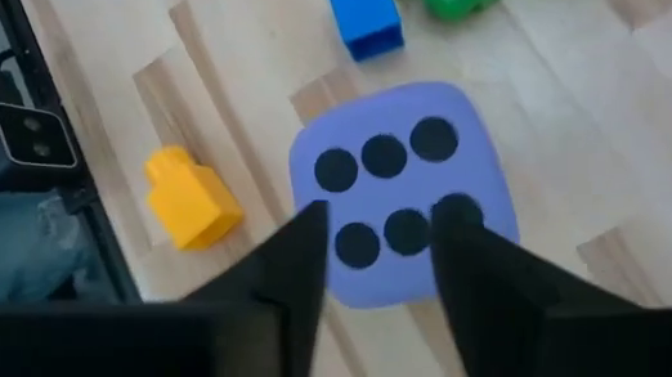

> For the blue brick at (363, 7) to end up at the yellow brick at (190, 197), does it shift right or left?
left
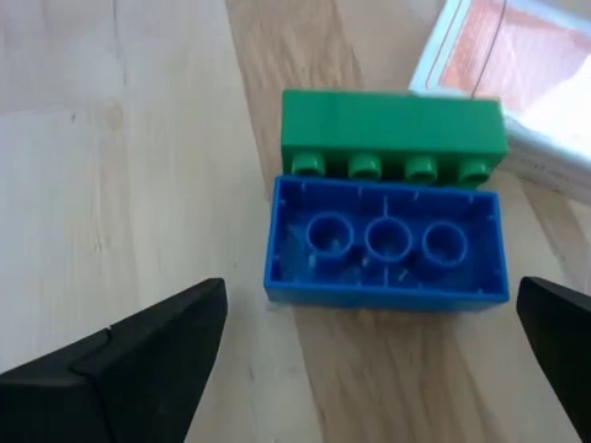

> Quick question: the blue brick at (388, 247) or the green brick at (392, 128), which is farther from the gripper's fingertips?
the green brick
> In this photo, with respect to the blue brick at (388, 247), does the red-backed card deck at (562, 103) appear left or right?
right
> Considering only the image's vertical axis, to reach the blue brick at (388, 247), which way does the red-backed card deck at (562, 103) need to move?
down
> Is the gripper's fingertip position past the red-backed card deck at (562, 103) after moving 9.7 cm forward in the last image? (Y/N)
Y
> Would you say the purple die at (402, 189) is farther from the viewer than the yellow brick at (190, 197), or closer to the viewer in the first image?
closer
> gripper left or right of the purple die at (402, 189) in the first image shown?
left
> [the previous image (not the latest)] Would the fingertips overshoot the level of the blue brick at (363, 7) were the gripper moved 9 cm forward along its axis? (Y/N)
N
